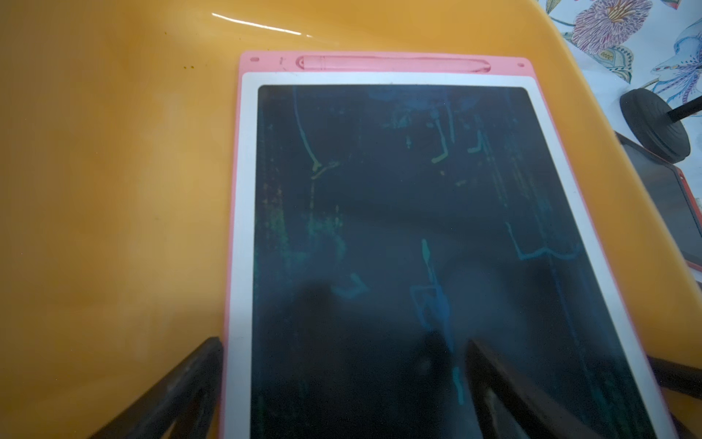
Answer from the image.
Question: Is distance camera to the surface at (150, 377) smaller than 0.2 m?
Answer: Yes.

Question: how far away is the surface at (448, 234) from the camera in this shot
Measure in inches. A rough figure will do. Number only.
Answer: 5

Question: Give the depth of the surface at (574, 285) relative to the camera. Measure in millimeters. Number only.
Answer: 112

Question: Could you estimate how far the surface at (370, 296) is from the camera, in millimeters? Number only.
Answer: 103

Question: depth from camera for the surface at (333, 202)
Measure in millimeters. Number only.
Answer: 113

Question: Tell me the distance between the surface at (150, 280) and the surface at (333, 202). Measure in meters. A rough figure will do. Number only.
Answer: 0.08

